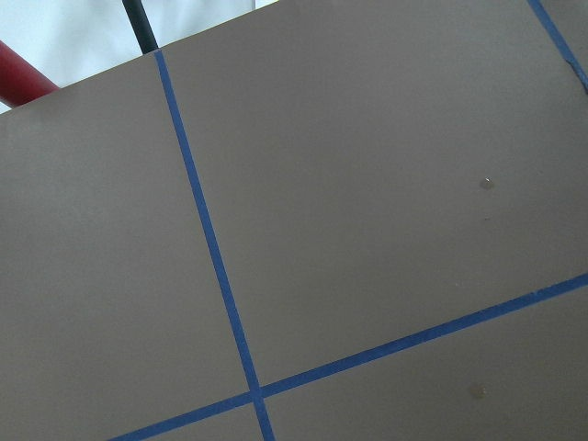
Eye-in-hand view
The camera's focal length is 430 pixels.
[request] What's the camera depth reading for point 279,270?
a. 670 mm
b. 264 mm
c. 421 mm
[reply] c. 421 mm
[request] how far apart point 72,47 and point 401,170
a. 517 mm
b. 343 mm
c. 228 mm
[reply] a. 517 mm
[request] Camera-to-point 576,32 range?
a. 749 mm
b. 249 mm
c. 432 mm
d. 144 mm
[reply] c. 432 mm
